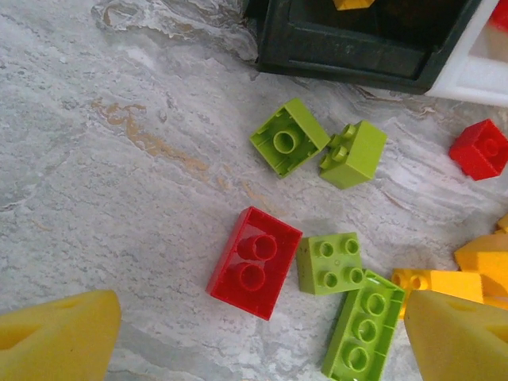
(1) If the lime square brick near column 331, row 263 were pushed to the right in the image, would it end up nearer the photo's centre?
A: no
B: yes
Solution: A
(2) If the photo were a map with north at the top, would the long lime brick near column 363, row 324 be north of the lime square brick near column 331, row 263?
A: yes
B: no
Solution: B
